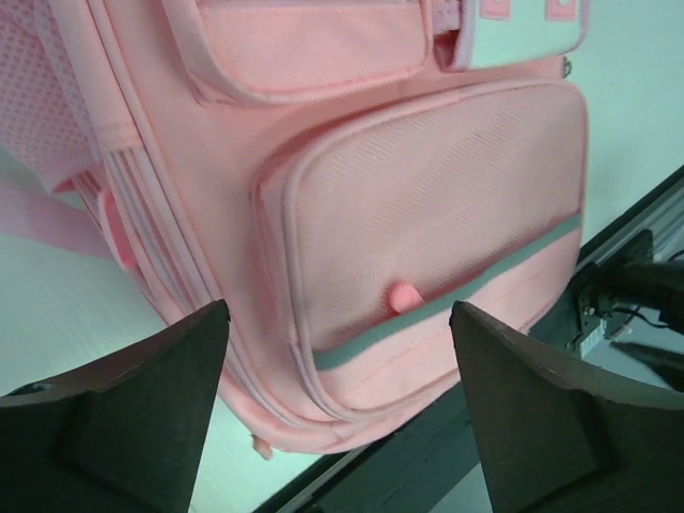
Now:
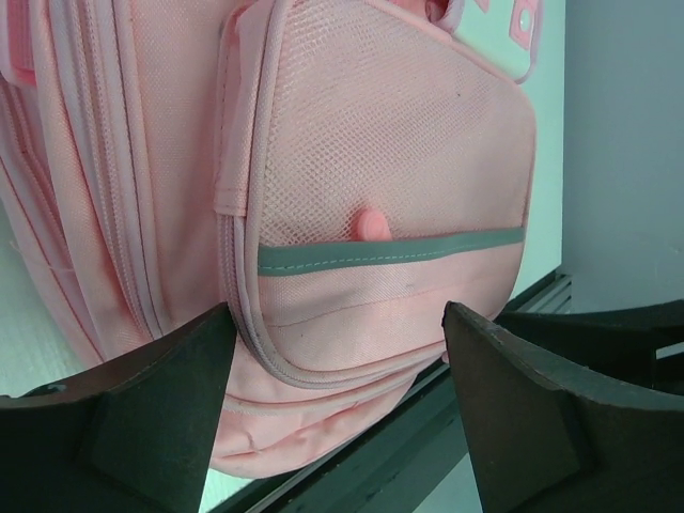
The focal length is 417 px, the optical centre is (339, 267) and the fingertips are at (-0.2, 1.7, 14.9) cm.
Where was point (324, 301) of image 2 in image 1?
[372, 364]
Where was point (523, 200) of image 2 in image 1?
[577, 184]
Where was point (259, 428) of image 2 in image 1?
[343, 429]
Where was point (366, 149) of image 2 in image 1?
[388, 240]
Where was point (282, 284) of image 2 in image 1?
[337, 370]
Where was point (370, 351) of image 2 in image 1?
[420, 378]
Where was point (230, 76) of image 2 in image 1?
[264, 231]
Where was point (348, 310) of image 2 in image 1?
[395, 360]
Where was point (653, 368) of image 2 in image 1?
out of view
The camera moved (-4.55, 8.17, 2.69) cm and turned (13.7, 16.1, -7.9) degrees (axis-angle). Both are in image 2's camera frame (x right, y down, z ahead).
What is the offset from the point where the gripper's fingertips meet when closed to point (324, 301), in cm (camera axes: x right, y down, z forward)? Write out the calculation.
In image 1: (372, 364)
Lens distortion: small
Without the rotation = (372, 364) rotated by (-13.7, -16.1, 7.9) degrees = (228, 477)
Disparity in y = 477 - 301 = 176 px
Pixels from centre = 477 - 267 = 210 px
Depth = (focal length * move down - pixels from centre * move ahead) / disparity = (417 * 8.17 - 210 * 2.69) / 176 = (3406.89 - 564.9) / 176 = 2841.99 / 176 = 16.1 cm
Right of the camera = (x - centre x) * depth / focal length = (324 - 339) * 16.1 / 417 = -0.6 cm
Down from the camera = (y - centre y) * depth / focal length = (301 - 267) * 16.1 / 417 = 1.3 cm
Offset = (right, down, depth) - fingertips = (-0.6, 1.3, 16.1) - (-0.2, 1.7, 14.9) = (-0.4, -0.4, 1.2) cm
Would the fingertips close on that exact spot? maybe
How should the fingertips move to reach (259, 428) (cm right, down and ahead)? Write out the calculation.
In image 1: (343, 429)
Lens distortion: small
Without the rotation = (343, 429) rotated by (-13.7, -16.1, 7.9) degrees = (180, 560)
Disparity in y = 560 - 428 = 132 px
Pixels from centre = 560 - 267 = 293 px
Depth = (focal length * move down - pixels from centre * move ahead) / disparity = (417 * 8.17 - 293 * 2.69) / 132 = (3406.89 - 788.17) / 132 = 2618.72 / 132 = 19.8 cm
Right of the camera = (x - centre x) * depth / focal length = (259 - 339) * 19.8 / 417 = -3.8 cm
Down from the camera = (y - centre y) * depth / focal length = (428 - 267) * 19.8 / 417 = 7.6 cm
Offset = (right, down, depth) - fingertips = (-3.8, 7.6, 19.8) - (-0.2, 1.7, 14.9) = (-3.6, 5.9, 4.9) cm
Would the fingertips close on that exact spot? no
